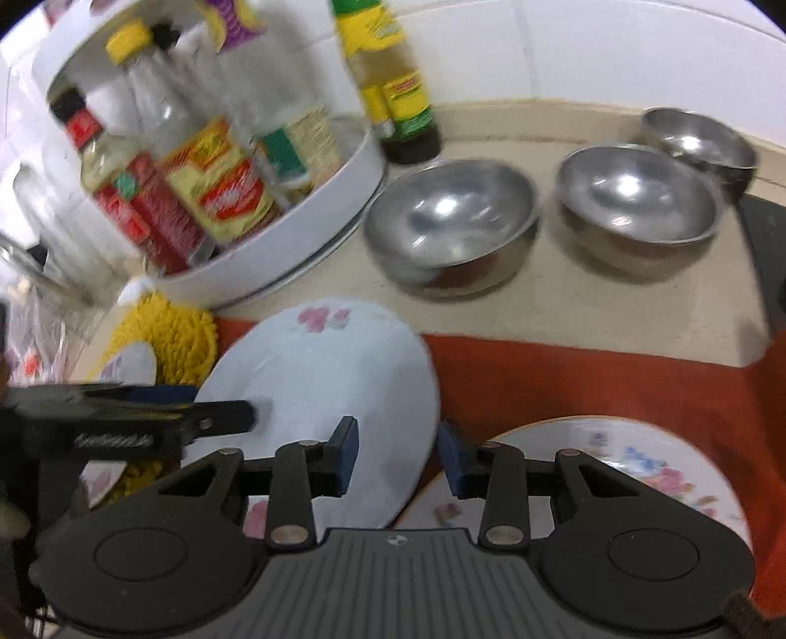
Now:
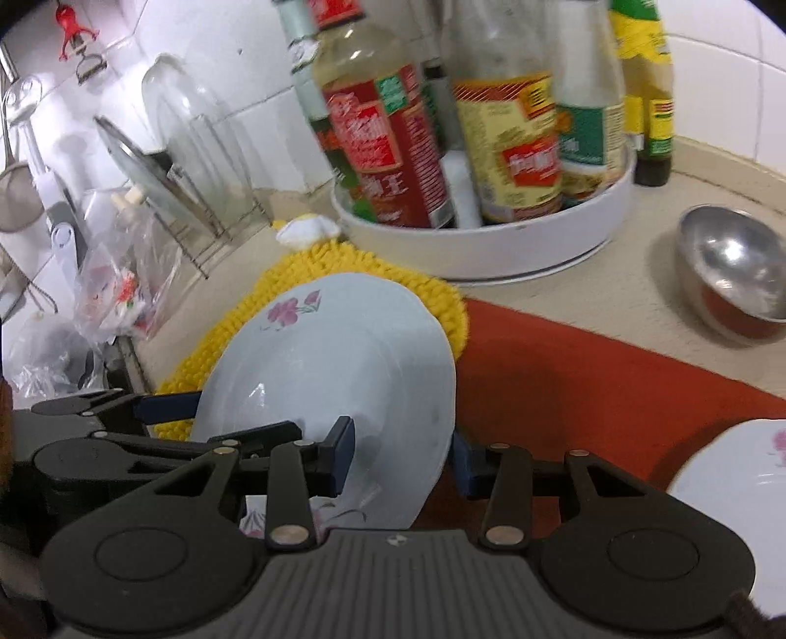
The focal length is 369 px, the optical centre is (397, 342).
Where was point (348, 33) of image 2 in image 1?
[93, 149]
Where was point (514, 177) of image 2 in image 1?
[215, 217]
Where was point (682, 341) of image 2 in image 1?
[395, 310]
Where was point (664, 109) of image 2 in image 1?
[404, 88]
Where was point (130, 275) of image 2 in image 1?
[33, 352]
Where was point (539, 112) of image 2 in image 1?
[211, 163]
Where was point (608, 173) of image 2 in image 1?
[317, 177]
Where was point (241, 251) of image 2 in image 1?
[110, 313]
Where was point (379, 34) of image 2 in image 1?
[113, 141]
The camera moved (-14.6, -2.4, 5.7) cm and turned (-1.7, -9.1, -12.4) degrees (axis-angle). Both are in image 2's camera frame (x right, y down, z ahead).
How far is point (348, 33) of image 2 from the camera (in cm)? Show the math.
Same point in image 1: (93, 149)
Lens distortion: too large to triangulate
Estimated depth ≈ 16.0 cm
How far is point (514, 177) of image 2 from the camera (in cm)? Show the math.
Same point in image 1: (215, 217)
Lens distortion: too large to triangulate
Estimated depth ≈ 20.2 cm
